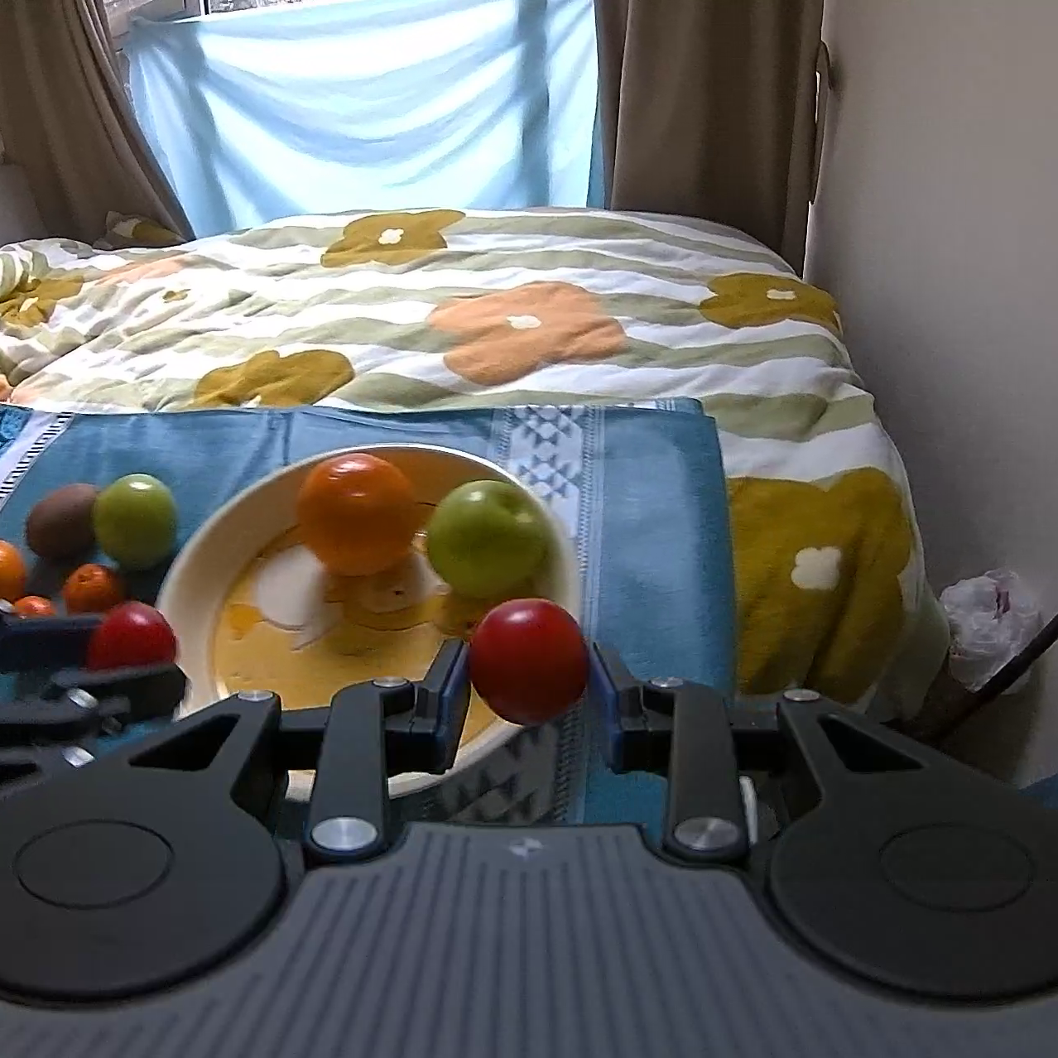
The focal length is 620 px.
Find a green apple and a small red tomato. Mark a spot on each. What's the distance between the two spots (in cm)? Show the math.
Green apple: at (489, 540), depth ~ 27.2 cm
Small red tomato: at (526, 651), depth ~ 13.1 cm
Gap across the image ~ 2.3 cm
Depth gap = 27.2 - 13.1 = 14.1 cm
Straight-line distance = sqrt(gap across the image**2 + depth gap**2) = sqrt(2.3**2 + 14.1**2) = 14.3 cm
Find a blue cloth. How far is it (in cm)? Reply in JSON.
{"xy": [268, 113], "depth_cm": 133.4}
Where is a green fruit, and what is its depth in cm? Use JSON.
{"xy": [135, 513], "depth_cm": 30.2}
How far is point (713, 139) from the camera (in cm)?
120.0
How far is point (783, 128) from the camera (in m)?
1.126
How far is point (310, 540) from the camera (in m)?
0.290
